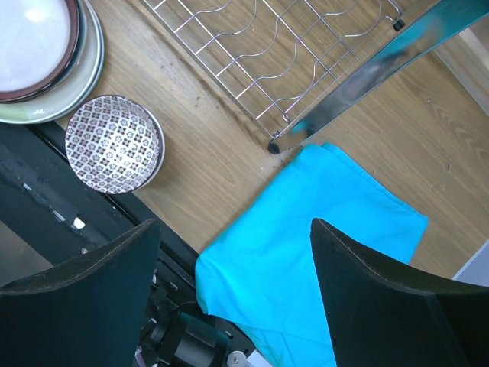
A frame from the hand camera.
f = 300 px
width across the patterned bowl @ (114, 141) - 11.8 cm
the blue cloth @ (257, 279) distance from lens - 41.4 cm
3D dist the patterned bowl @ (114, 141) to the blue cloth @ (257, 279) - 26.8 cm
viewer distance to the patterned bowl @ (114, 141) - 39.8 cm
